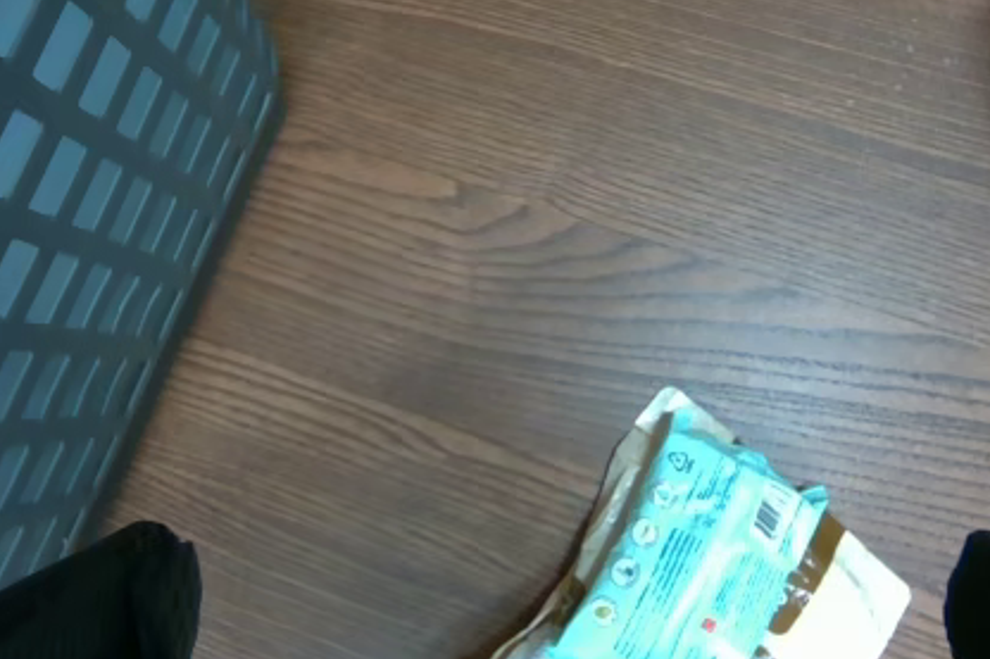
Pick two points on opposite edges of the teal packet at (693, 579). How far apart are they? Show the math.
Actual span ≈ 7.4 cm
Edge pixels: (615, 538), (769, 619)
Span in the image = √((769 − 615)² + (619 − 538)²) = 174 px
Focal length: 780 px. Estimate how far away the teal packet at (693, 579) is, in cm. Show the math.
Distance from the camera = focal length × actual span ÷ span in the image = 780 × 7.4 ÷ 174 = 33.2 cm
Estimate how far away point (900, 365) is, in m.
0.391
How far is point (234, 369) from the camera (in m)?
0.406
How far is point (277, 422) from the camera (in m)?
0.401
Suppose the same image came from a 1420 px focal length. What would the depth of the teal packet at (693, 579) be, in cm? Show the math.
Distance from the camera = focal length × actual span ÷ span in the image = 1420 × 7.4 ÷ 174 = 60.4 cm
